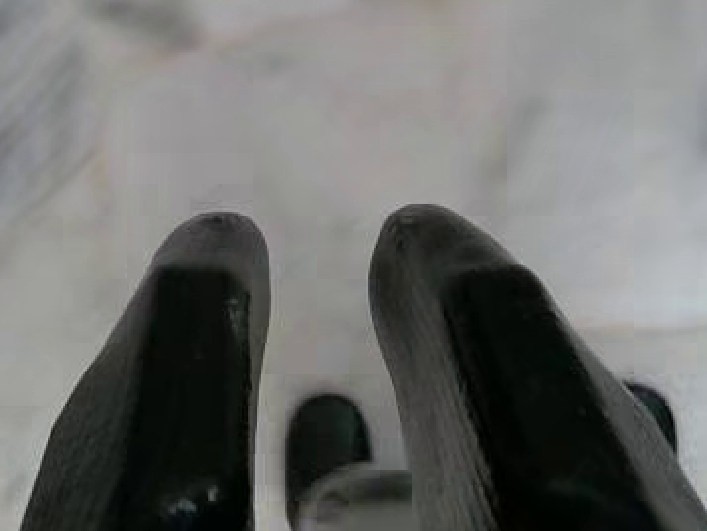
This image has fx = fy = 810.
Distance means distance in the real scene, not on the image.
What's the as-the-crow-flies distance from the spot at (634,274) to the spot at (662,385)?
Roughly 9.3 centimetres
How distant is the spot at (428,54) from the spot at (224,117)?
Roughly 20.3 centimetres
How far from the camera would you say the spot at (224,117) is?
Roughly 71.9 centimetres
What's the range from the camera to the spot at (529,96)?
Roughly 75.7 centimetres
What's the camera's distance to the spot at (2,92)?
Roughly 71.7 centimetres
Camera-to-spot at (470,78) range?
Roughly 75.6 centimetres
Give me the depth of the spot at (662,385).
Roughly 71.0 centimetres
Please verify whether the lens is less than 200 centimetres from the spot at (634,274). Answer yes or no.
Yes
